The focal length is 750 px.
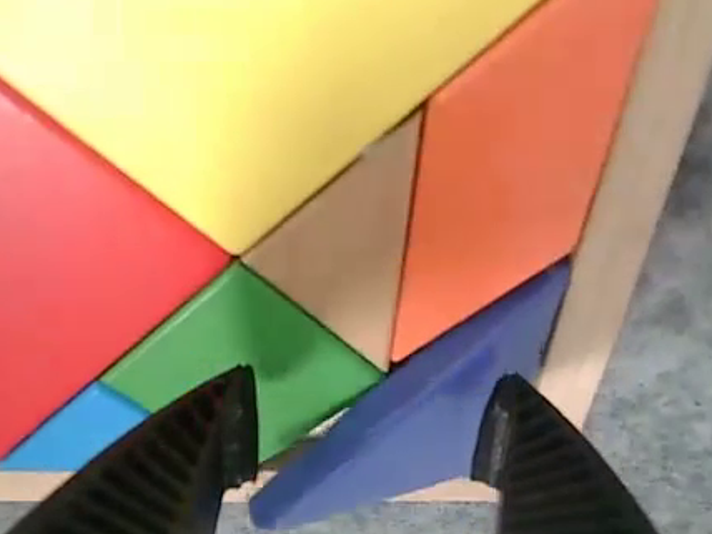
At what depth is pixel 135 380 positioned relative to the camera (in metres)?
0.137

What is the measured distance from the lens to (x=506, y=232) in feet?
0.402

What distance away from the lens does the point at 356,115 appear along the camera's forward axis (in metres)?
0.109

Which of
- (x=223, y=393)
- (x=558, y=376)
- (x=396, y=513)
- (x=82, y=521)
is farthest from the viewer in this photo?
(x=396, y=513)

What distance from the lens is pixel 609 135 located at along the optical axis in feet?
0.371

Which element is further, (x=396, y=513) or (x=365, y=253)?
(x=396, y=513)

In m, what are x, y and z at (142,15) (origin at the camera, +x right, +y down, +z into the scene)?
(-0.028, -0.033, 0.099)

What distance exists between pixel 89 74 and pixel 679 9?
7.9 cm

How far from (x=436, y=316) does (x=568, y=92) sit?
44 mm

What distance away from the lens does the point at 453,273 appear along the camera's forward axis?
0.127 meters

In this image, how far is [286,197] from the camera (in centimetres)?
11.6

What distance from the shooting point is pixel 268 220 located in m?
0.119

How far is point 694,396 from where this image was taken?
157 mm

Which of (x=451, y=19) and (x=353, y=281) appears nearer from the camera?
(x=451, y=19)

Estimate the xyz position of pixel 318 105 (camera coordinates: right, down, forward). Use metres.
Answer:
(-0.005, -0.023, 0.108)

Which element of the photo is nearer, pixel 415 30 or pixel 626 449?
pixel 415 30

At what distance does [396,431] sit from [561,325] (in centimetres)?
3.4

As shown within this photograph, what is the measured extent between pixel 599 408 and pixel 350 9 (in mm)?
99

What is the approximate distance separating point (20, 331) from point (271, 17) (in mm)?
72

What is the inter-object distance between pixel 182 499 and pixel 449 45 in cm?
7.0

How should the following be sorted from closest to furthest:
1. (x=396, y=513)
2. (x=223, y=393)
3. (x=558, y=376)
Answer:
(x=223, y=393) < (x=558, y=376) < (x=396, y=513)

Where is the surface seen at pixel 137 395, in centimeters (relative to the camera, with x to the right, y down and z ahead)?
(-4.1, 2.4, 14.0)

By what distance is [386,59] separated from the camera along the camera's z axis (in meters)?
0.105
